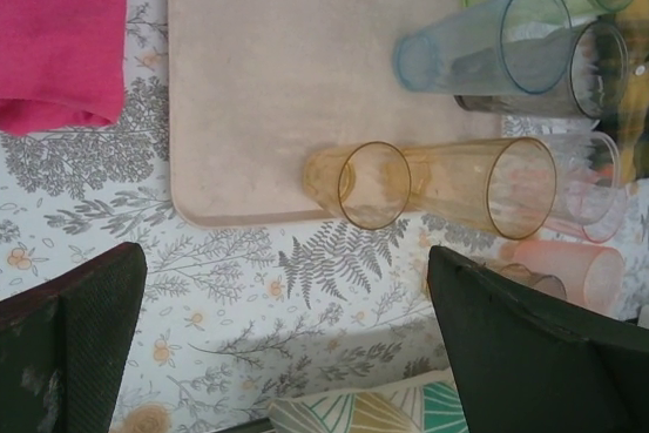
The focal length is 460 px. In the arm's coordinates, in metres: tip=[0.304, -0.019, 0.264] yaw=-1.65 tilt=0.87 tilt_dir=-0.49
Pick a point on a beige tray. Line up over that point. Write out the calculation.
Beige tray: pixel (291, 6)
Where the gripper would land: (156, 192)
Error right in the image ≈ 0.121 m
Error up in the image ≈ 0.163 m
Image right, in the arm's axes = (cos(yaw), sin(yaw)) = (cos(-1.65), sin(-1.65)) = (-0.079, -0.997)
Image up, in the arm's axes = (-sin(yaw), cos(yaw)) = (0.997, -0.079)
Move = error right * image right + error up * image up = 0.121 * (-0.079, -0.997) + 0.163 * (0.997, -0.079) = (0.153, -0.134) m
Goal = tip + move = (0.304, -0.019) + (0.153, -0.134) = (0.457, -0.153) m
Distance to move = sqrt(0.153^2 + (-0.134)^2) = 0.203 m
Already lined up (within 0.02 m)? 0.203 >= 0.02, so no
